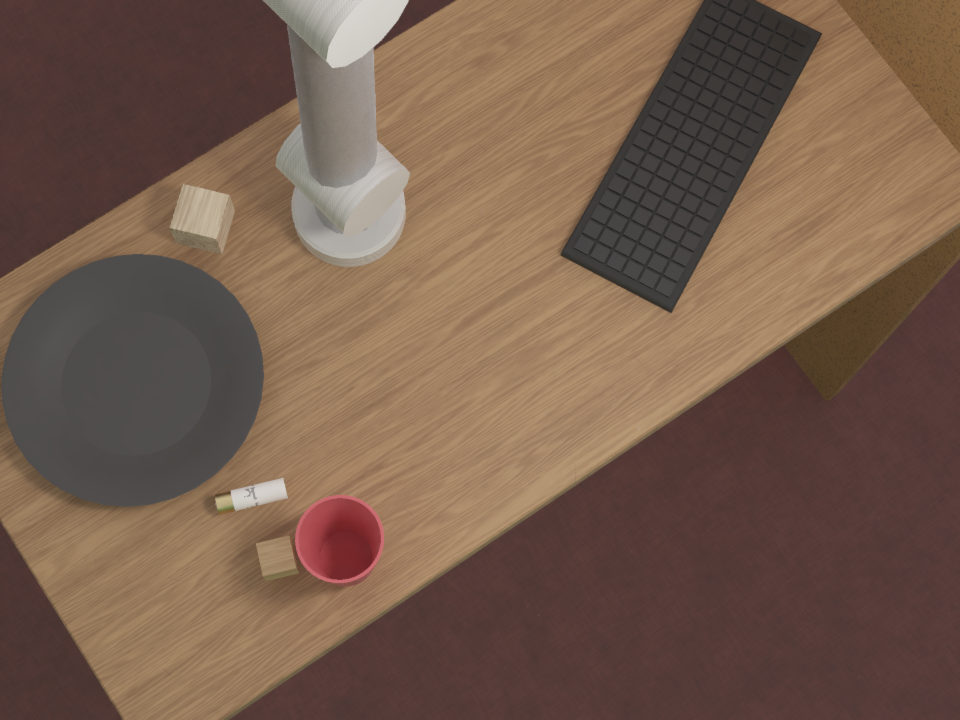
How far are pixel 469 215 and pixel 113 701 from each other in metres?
0.609

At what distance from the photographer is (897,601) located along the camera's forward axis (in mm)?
2559

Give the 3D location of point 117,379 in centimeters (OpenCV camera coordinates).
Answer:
(-36.8, 2.0, 173.6)

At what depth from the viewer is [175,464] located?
1708 mm

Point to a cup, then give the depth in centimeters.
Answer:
(340, 540), 169.7 centimeters

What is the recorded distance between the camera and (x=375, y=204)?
1.661m

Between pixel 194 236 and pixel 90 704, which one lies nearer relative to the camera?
pixel 194 236

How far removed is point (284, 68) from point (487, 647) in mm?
986

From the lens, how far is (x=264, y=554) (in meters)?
1.663

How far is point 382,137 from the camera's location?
5.960ft

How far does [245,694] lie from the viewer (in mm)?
1660

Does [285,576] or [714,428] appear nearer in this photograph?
[285,576]

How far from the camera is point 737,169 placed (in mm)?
1797

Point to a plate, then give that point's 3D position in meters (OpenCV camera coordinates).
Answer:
(132,380), at (-0.353, 0.021, 1.737)

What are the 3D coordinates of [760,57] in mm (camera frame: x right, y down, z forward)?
(301, -325, 1835)

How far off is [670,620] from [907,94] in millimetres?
990

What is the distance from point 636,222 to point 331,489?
420 millimetres

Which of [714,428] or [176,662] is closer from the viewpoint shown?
[176,662]

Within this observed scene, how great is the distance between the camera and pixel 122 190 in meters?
2.708
